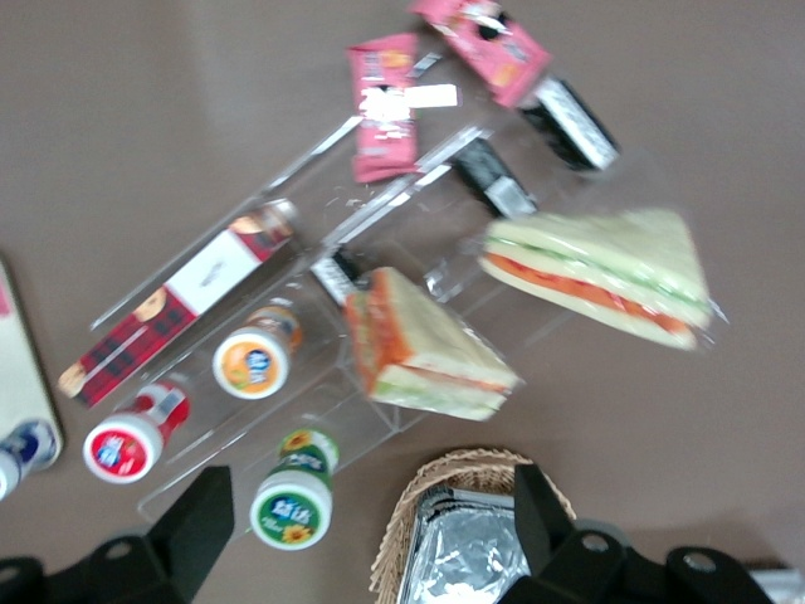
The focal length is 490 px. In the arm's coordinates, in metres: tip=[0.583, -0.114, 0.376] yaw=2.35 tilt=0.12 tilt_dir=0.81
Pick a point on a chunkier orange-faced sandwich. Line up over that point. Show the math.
Chunkier orange-faced sandwich: pixel (624, 269)
Going straight down, the gripper lands at: (392, 331)
Offset right in the image ≈ 0.145 m
Offset up in the image ≈ 0.033 m
Image right, in the arm's axes = (cos(yaw), sin(yaw)) = (cos(2.35), sin(2.35)) = (-0.703, 0.711)
Image up, in the arm's axes = (-sin(yaw), cos(yaw)) = (-0.711, -0.703)
Move = offset right * image right + offset up * image up = 0.145 * (-0.703, 0.711) + 0.033 * (-0.711, -0.703) = (-0.125, 0.080) m
Target = tip + move = (0.583, -0.114) + (-0.125, 0.080) = (0.458, -0.034) m
Length of the move = sqrt((-0.125)^2 + 0.080^2) = 0.148 m
Already lined up (within 0.02 m)? 0.148 >= 0.02, so no
